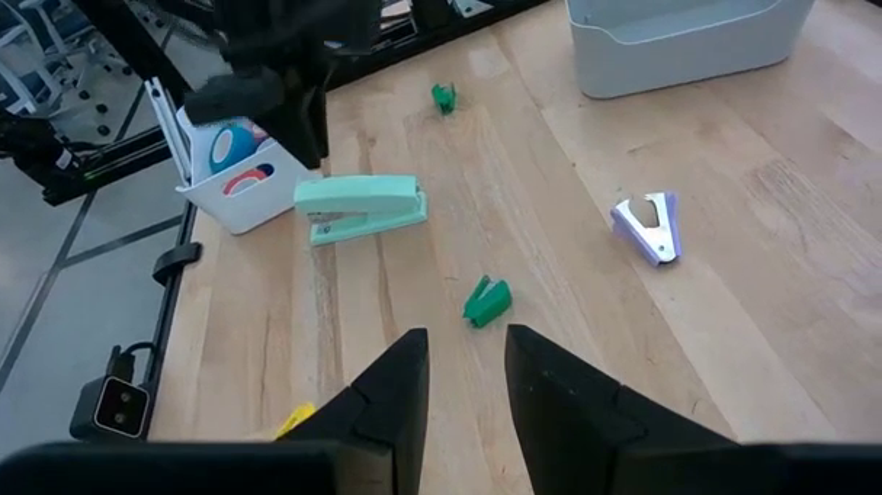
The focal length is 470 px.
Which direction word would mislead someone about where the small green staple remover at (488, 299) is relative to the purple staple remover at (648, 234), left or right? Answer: Right
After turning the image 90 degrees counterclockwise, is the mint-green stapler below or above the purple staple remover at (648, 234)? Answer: Below
